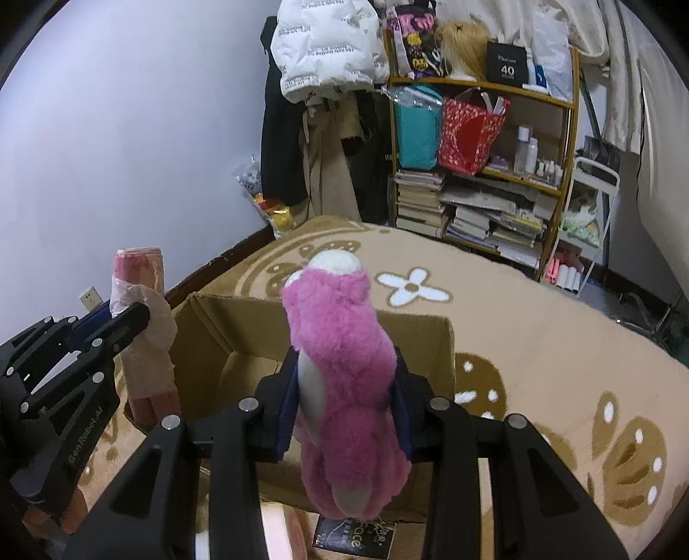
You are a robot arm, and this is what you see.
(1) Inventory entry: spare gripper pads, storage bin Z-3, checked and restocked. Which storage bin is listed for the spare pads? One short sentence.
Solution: The spare gripper pads are listed in storage bin Z-3.
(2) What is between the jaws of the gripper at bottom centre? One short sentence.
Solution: A fluffy pink and white plush toy is between its jaws.
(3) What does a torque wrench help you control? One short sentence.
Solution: It helps you control how tightly a bolt or nut is turned.
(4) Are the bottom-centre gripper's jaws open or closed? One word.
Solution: Open
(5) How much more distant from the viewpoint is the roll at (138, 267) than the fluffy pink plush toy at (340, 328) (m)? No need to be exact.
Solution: 0.05 metres
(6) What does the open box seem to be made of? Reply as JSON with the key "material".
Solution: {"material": "cardboard"}
